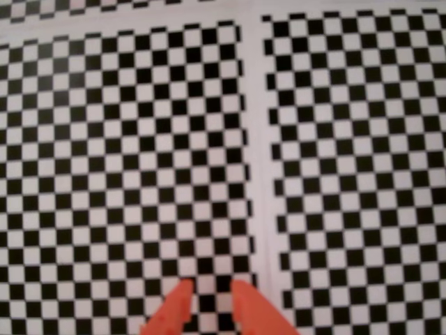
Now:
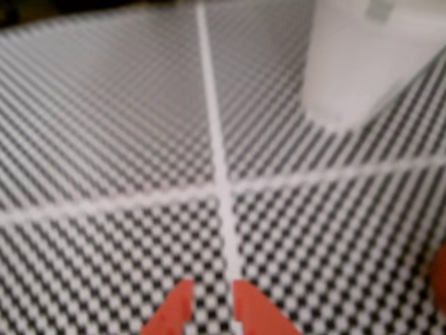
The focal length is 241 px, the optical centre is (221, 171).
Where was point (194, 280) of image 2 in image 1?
[193, 162]
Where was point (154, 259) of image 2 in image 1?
[122, 123]
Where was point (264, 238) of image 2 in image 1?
[319, 102]
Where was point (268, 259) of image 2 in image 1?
[321, 138]
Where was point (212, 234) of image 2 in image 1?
[228, 88]
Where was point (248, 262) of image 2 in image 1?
[286, 140]
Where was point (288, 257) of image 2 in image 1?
[358, 137]
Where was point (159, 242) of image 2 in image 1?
[131, 97]
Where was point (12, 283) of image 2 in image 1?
out of view
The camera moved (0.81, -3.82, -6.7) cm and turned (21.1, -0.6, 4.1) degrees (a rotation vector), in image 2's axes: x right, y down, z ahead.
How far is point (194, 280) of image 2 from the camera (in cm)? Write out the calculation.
Same point in image 1: (193, 162)
Lens distortion: small
With the camera's turn undone = (193, 162) rotated by (-21.1, 0.6, -4.1) degrees = (197, 256)
Parallax in y = 256 − 280 = -24 px
Pixels from centre = 256 − 171 = 85 px
Depth = (focal length × move down − pixels from centre × move ahead) / parallax = (241 × (-3.82) − 85 × (-6.7)) / (-24) = (-920.62 − (-569.5)) / (-24) = -351.12 / (-24) = 14.6 cm
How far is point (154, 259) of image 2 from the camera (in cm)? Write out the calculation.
Same point in image 1: (122, 123)
Lens distortion: small
With the camera's turn undone = (122, 123) rotated by (-21.1, 0.6, -4.1) degrees = (125, 220)
Parallax in y = 220 − 259 = -39 px
Pixels from centre = 220 − 171 = 49 px
Depth = (focal length × move down − pixels from centre × move ahead) / parallax = (241 × (-3.82) − 49 × (-6.7)) / (-39) = (-920.62 − (-328.3)) / (-39) = -592.32 / (-39) = 15.2 cm
